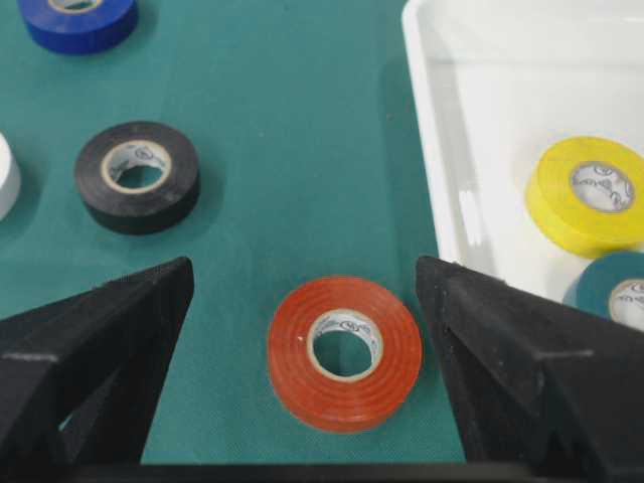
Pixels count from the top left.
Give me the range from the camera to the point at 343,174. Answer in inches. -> Approx. 15 inches
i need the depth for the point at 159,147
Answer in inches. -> Approx. 14 inches
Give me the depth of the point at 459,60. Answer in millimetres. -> Approx. 432 millimetres
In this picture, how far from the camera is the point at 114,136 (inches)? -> Approx. 14 inches
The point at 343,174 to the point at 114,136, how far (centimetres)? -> Approx. 13 centimetres
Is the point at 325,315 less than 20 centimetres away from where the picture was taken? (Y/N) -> N
